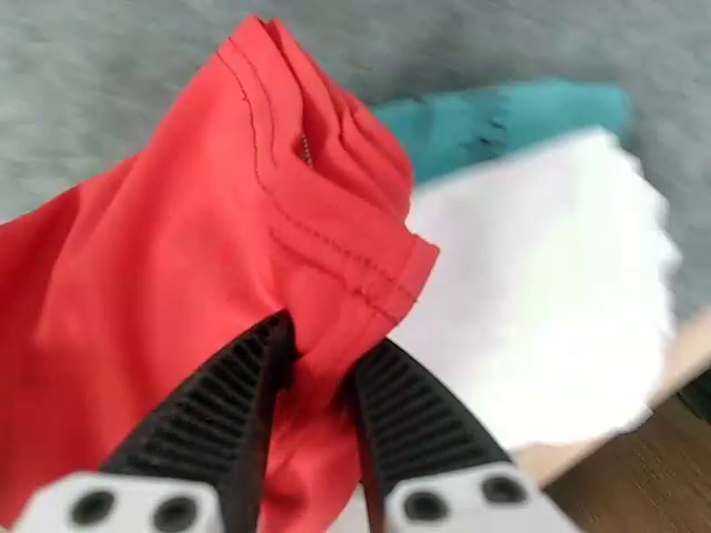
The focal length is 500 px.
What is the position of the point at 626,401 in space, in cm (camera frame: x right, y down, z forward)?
(14.1, 7.3, 25.7)

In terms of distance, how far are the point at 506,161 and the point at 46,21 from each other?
236 millimetres

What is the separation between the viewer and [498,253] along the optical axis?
245mm

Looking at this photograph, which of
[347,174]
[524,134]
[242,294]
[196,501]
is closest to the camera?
[196,501]

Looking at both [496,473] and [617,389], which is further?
[617,389]

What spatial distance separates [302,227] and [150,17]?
17.4cm

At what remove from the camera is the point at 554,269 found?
0.24 meters

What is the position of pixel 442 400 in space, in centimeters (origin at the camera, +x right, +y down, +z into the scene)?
(1.9, 2.8, 10.0)

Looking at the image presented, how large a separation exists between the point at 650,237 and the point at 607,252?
0.02m

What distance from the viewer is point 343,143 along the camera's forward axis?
0.14 meters

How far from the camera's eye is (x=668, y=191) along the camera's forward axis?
0.824 ft

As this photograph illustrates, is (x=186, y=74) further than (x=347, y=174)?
Yes

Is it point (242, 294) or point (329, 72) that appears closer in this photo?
point (242, 294)

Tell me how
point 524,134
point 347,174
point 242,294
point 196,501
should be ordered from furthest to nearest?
point 524,134, point 242,294, point 347,174, point 196,501

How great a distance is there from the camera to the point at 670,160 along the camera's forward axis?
24.8 centimetres

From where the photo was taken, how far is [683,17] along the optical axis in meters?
0.23

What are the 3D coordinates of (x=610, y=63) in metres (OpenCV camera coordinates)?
(0.123, -0.092, 0.238)

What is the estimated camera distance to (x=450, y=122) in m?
0.24

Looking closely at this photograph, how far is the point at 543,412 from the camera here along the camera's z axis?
0.26m

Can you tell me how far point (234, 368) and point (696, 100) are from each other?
0.25 m

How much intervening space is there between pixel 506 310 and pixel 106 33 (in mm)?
239

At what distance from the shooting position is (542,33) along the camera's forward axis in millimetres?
234

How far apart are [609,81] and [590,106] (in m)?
0.02
